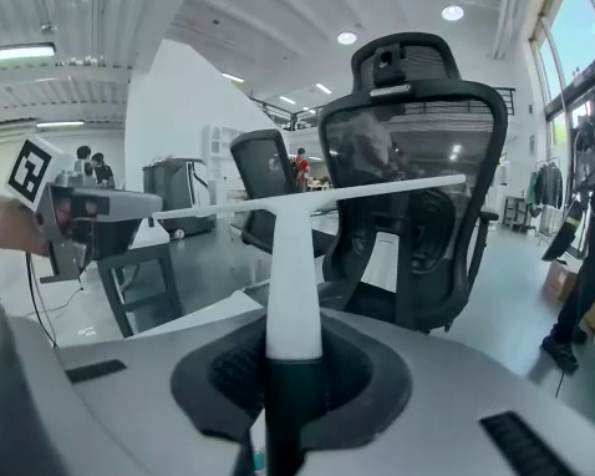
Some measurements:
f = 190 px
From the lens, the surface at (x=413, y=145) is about 393 mm away.
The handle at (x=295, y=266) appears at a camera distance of 96 mm.
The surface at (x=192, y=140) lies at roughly 2965 mm from the camera.
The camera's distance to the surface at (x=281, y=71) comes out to 4957 mm.
